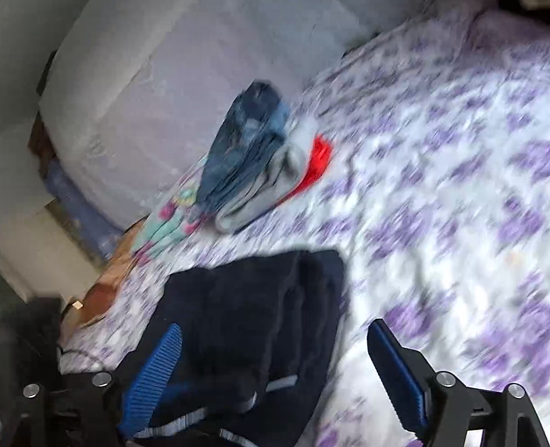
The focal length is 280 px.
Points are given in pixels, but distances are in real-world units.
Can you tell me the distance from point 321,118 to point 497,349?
70.9 cm

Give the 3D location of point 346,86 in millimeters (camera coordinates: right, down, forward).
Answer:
(192, -378, 667)

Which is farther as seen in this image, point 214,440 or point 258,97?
point 258,97

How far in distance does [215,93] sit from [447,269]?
0.96 metres

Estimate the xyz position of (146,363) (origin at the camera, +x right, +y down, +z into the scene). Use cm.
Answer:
(-4.2, 4.5, 7.4)

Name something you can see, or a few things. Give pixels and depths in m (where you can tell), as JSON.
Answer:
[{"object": "bed", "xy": [497, 222], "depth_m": 0.146}, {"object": "dark pants", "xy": [254, 338]}]

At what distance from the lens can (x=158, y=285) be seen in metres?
0.57

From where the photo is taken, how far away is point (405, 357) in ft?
0.26

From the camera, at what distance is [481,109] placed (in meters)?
0.26

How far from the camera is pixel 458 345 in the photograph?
0.11 metres

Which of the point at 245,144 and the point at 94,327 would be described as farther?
the point at 94,327

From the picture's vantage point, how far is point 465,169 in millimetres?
212

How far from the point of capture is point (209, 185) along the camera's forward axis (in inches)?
18.94

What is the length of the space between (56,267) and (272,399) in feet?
6.70

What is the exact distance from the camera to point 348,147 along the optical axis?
464 millimetres

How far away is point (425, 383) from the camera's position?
0.210 ft

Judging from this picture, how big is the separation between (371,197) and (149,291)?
0.54m

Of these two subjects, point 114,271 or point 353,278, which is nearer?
point 353,278
